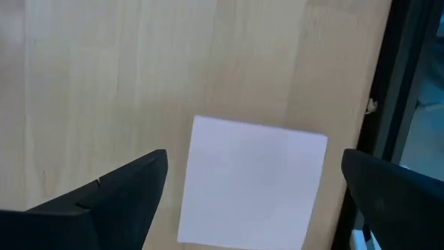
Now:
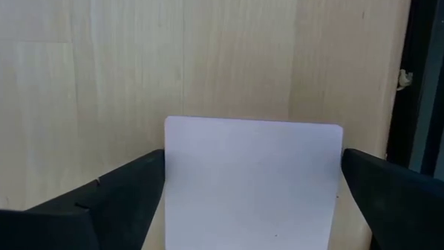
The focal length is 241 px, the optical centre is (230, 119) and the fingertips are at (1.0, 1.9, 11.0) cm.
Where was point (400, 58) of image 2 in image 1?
[370, 89]
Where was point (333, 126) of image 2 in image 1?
[320, 136]
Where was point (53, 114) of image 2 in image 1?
[94, 105]
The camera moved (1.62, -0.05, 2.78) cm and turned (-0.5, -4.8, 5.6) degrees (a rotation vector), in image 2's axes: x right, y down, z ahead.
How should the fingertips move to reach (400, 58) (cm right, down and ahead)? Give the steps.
Same point in image 1: (370, 89)
Lens distortion: small
Corrected for the turn = (370, 89) rotated by (0.5, 4.8, -5.6) degrees = (395, 70)
Disparity in y = 70 - 58 = 12 px
Pixels from centre = 70 - 119 = -49 px
Depth = (focal length * move down - pixels from centre * move ahead) / disparity = (241 * (-0.05) - (-49) * 2.78) / 12 = (-12.05 - (-136.22)) / 12 = 124.17 / 12 = 10.3 cm
Right of the camera ~ 7.4 cm
Down from the camera ~ -2.7 cm
From the fingertips = (right, down, depth) - fingertips = (7.4, -2.7, 10.3) - (1.0, 1.9, 11.0) = (6.4, -4.6, -0.7) cm
If I closed now, would that point be between the fingertips? no
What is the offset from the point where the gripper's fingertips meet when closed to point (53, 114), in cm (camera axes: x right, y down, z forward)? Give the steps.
Same point in image 1: (94, 105)
Lens distortion: small
Corrected for the turn = (94, 105) rotated by (0.5, 4.8, -5.6) degrees = (119, 115)
Disparity in x = 119 - 53 = 66 px
Pixels from centre = 119 - 230 = -111 px
Depth = (focal length * move right - pixels from centre * move ahead) / disparity = (241 * 1.62 - (-111) * 2.78) / 66 = (390.42 - (-308.58)) / 66 = 699 / 66 = 10.6 cm
Right of the camera = (x - centre x) * depth / focal length = (53 - 230) * 10.6 / 241 = -7.8 cm
Down from the camera = (y - centre y) * depth / focal length = (114 - 119) * 10.6 / 241 = -0.2 cm
From the fingertips = (right, down, depth) - fingertips = (-7.8, -0.2, 10.6) - (1.0, 1.9, 11.0) = (-8.8, -2.1, -0.4) cm
If I closed now, would that point be between the fingertips? no
